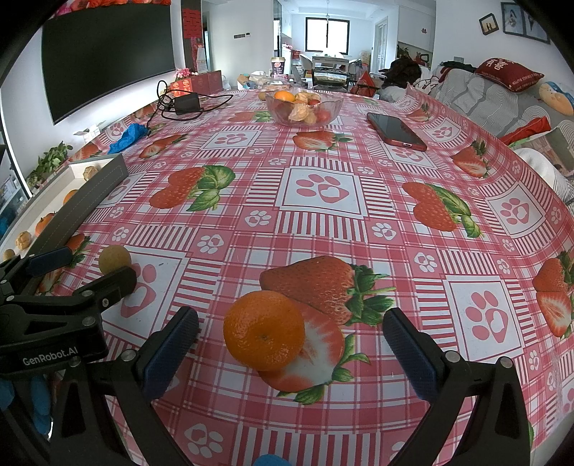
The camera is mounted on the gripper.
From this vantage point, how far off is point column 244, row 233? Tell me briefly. Somewhere near 15.6 cm.
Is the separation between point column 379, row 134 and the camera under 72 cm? Yes
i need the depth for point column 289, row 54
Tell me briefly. I'd say 413.6 cm.
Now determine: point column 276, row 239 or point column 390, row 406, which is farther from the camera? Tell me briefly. The more distant is point column 276, row 239.
